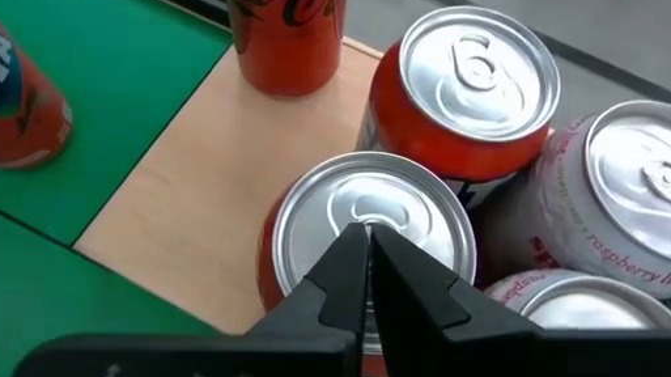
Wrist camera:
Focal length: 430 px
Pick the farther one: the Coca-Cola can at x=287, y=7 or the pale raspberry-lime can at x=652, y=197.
The Coca-Cola can.
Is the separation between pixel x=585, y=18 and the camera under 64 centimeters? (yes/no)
No.
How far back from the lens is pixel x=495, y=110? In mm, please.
131 millimeters.
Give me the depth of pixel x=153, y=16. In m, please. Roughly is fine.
0.34 meters.
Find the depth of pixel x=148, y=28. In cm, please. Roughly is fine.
33 centimeters.
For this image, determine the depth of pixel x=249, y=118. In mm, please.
260 millimeters.
